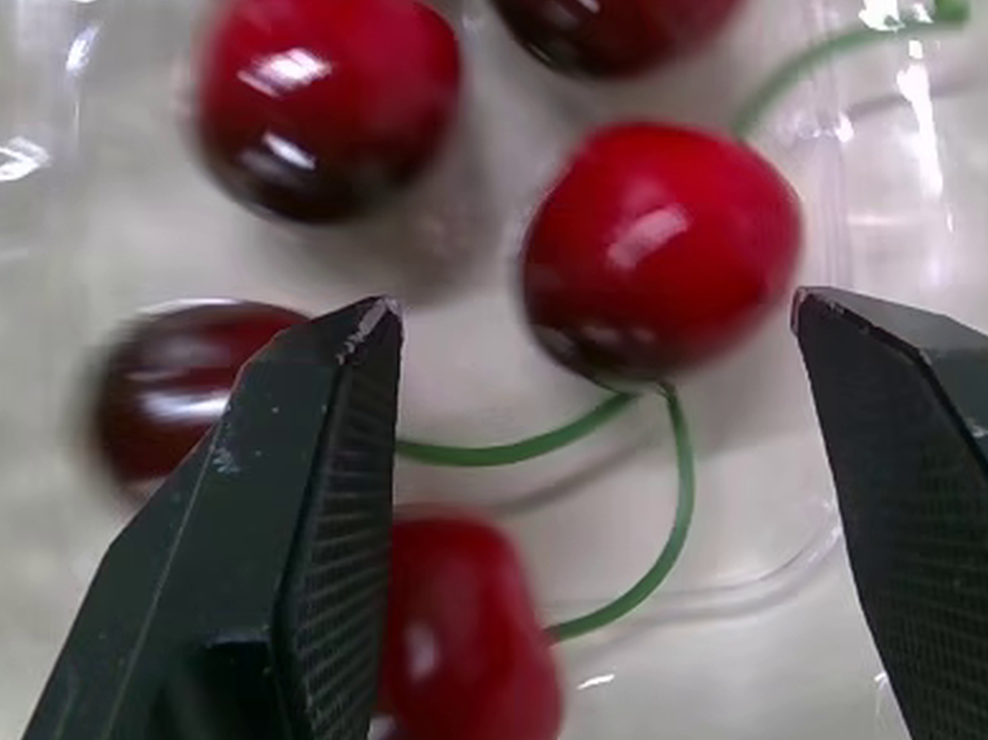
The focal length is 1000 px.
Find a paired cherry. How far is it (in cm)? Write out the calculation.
Location: (325, 84)
Opposite edges: (201, 48), (441, 142)
Size in the image = sqrt((441 - 201)**2 + (142 - 48)**2) = 258 px
Physical size ~ 2.9 cm
Depth = focal length * physical size / size in the image = 1000 * 2.9 / 258 = 11.2 cm
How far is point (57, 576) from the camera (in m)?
0.120
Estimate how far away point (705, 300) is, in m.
0.105
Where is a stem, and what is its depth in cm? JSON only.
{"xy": [662, 566], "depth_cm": 12.7}
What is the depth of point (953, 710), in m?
0.072
